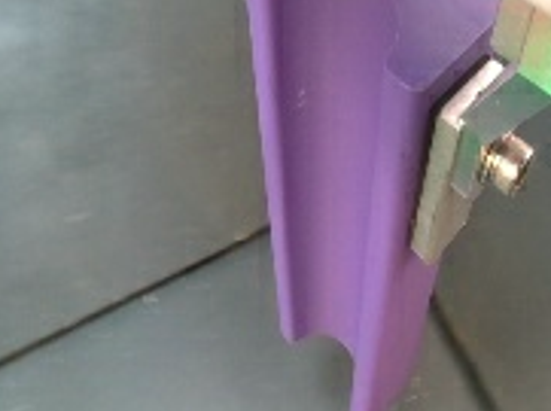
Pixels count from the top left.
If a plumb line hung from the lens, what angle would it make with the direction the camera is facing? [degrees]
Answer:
40°
